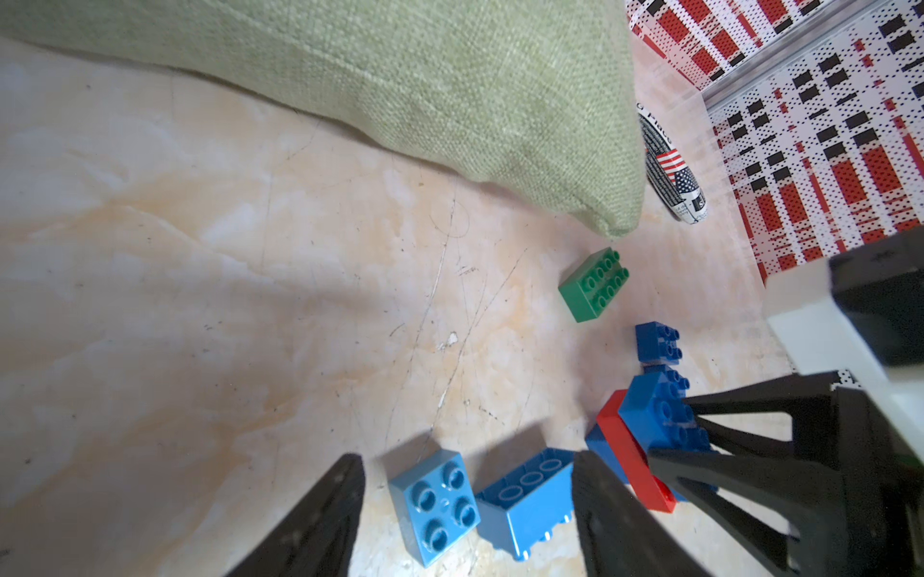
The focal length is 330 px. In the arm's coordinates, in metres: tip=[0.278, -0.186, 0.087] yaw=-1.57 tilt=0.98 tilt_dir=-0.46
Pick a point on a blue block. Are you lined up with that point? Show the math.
Blue block: pixel (650, 425)
Going straight down, the gripper lands at: (378, 450)
Error right in the image ≈ 0.128 m
Error up in the image ≈ 0.010 m
Image right, in the arm's axes = (cos(yaw), sin(yaw)) = (cos(-1.57), sin(-1.57)) = (0.001, -1.000)
Image up, in the arm's axes = (-sin(yaw), cos(yaw)) = (1.000, 0.001)
Move = error right * image right + error up * image up = 0.128 * (0.001, -1.000) + 0.010 * (1.000, 0.001) = (0.010, -0.128) m
Target = tip + move = (0.278, -0.186) + (0.010, -0.128) = (0.288, -0.314) m
Distance to move = sqrt(0.010^2 + (-0.128)^2) = 0.128 m
Lined up (within 0.02 m)? 0.128 >= 0.02, so no
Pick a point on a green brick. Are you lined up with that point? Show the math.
Green brick: pixel (594, 284)
Going straight down, the gripper lands at: (378, 450)
Error right in the image ≈ 0.147 m
Error up in the image ≈ 0.101 m
Image right, in the arm's axes = (cos(yaw), sin(yaw)) = (cos(-1.57), sin(-1.57)) = (0.001, -1.000)
Image up, in the arm's axes = (-sin(yaw), cos(yaw)) = (1.000, 0.001)
Move = error right * image right + error up * image up = 0.147 * (0.001, -1.000) + 0.101 * (1.000, 0.001) = (0.101, -0.147) m
Target = tip + move = (0.278, -0.186) + (0.101, -0.147) = (0.379, -0.333) m
Distance to move = sqrt(0.101^2 + (-0.147)^2) = 0.178 m
Lined up (within 0.02 m)? 0.178 >= 0.02, so no
